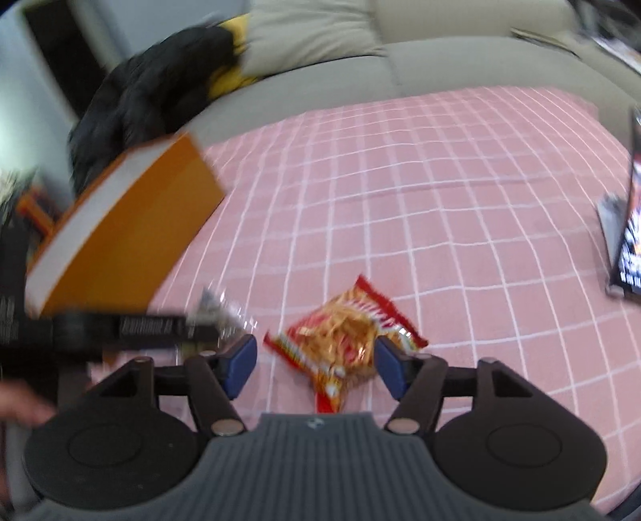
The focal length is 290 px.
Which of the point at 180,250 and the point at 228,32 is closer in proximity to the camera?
the point at 180,250

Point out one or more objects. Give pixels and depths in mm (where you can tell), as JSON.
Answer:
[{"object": "black coat", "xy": [152, 104], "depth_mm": 616}, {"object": "stand", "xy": [611, 218]}, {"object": "orange box", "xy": [132, 225], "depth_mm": 277}]

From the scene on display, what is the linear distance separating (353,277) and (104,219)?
25.1 cm

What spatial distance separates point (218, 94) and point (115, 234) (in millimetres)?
772

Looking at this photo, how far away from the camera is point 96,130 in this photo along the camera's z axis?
0.591m

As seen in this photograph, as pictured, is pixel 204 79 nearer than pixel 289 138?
No

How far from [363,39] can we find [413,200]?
738 mm

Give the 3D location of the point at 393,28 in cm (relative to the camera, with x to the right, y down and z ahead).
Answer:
(26.7, -84.8, 77.6)

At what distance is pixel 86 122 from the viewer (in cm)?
63.0

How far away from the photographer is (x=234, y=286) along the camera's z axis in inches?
11.00

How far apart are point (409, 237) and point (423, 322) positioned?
0.083 metres

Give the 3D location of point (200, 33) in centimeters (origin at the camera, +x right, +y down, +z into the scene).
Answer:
(-34.1, -68.7, 61.9)

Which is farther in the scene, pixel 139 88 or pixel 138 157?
pixel 139 88

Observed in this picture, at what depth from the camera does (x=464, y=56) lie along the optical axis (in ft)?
1.817

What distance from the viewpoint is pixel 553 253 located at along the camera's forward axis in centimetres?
19.4

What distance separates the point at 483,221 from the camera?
0.238m

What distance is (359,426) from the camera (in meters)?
0.056

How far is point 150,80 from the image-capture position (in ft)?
1.949
